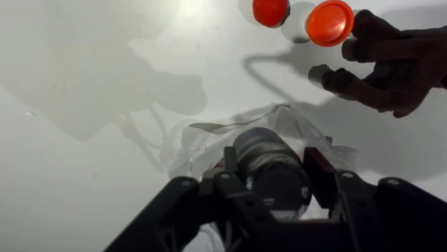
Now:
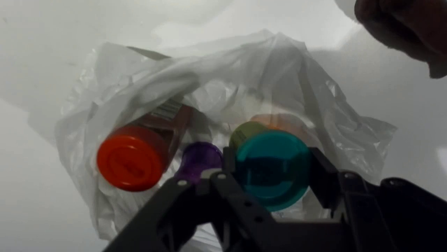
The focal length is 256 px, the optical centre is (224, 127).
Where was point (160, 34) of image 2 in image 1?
[212, 116]
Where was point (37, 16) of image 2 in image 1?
[144, 118]
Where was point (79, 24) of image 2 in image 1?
[167, 118]
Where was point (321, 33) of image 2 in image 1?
[305, 101]
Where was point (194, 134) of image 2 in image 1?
hidden
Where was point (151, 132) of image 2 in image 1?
hidden
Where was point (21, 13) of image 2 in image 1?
[135, 118]
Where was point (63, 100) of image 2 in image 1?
[159, 160]
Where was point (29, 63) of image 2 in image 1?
[139, 143]
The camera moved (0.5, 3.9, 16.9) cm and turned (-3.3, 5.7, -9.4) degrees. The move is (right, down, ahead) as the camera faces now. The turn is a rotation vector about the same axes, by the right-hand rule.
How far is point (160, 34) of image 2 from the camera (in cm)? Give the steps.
In image 1: (212, 116)
Lens distortion: small
With the camera's turn undone = (212, 116) rotated by (3.3, -5.7, 9.4) degrees = (189, 97)
Parallax in y = 97 - 34 = 63 px
Pixels from centre = 97 - 127 = -30 px
Depth = (focal length * move down - pixels from centre * move ahead) / parallax = (256 * 3.9 - (-30) * 16.9) / 63 = (998.4 - (-507)) / 63 = 1505.4 / 63 = 23.9 cm
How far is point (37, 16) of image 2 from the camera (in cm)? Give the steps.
In image 1: (144, 118)
Lens distortion: small
With the camera's turn undone = (144, 118) rotated by (3.3, -5.7, 9.4) degrees = (119, 87)
Parallax in x = 119 - 37 = 82 px
Pixels from centre = 119 - 224 = -105 px
Depth = (focal length * move right - pixels from centre * move ahead) / parallax = (256 * 0.5 - (-105) * 16.9) / 82 = (128 - (-1774.5)) / 82 = 1902.5 / 82 = 23.2 cm
